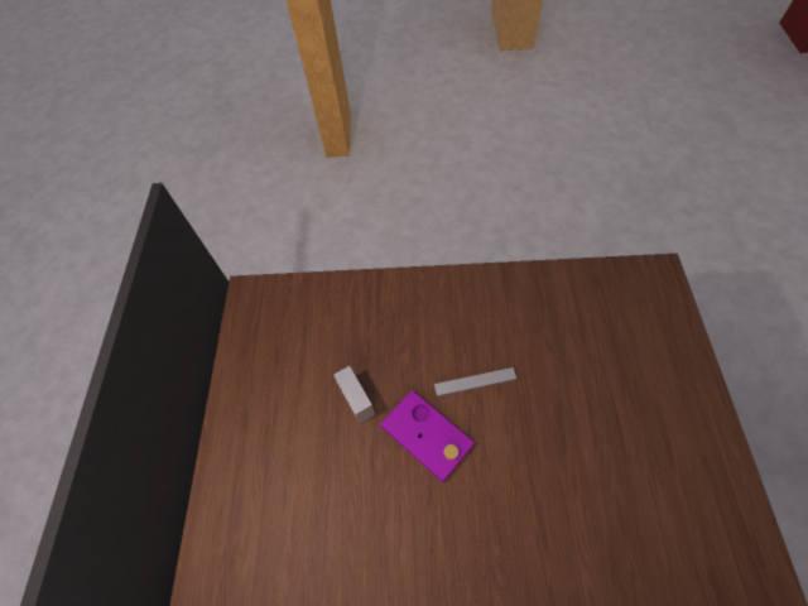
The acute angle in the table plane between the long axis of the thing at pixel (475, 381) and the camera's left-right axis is 11 degrees.
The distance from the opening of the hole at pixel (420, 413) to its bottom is 14mm.
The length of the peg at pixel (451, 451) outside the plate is 13mm.
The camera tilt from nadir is 30 degrees.
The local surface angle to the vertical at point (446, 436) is 90 degrees.
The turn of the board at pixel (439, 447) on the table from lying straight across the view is 42 degrees.
